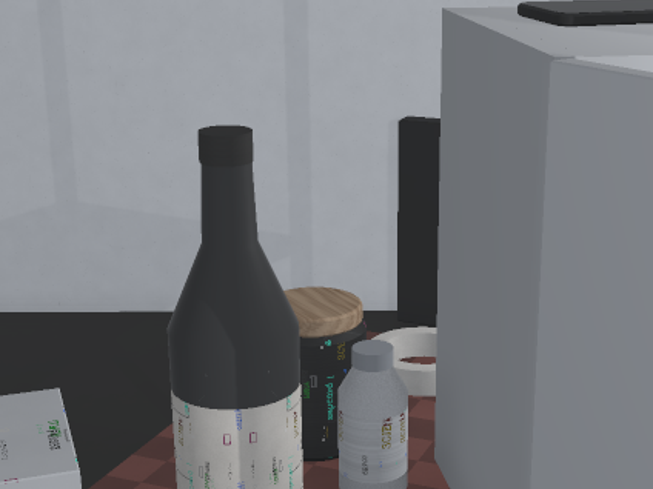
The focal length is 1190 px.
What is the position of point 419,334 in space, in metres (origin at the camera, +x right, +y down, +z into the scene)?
(0.088, 0.085, 1.117)

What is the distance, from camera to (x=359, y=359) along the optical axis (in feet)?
2.769

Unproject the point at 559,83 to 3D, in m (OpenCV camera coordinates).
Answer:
(0.116, -0.080, 0.590)

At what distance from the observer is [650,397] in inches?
22.57

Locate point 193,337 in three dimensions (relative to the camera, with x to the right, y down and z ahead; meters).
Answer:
(-0.074, 0.052, 0.662)

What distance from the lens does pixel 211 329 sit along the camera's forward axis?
65.8cm

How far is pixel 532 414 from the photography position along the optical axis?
66.8cm

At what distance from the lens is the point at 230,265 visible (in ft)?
2.168

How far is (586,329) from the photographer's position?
0.604m

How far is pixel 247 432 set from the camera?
672 millimetres

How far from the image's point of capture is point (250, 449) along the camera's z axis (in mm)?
675

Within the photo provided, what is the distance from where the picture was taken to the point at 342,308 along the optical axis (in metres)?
0.909
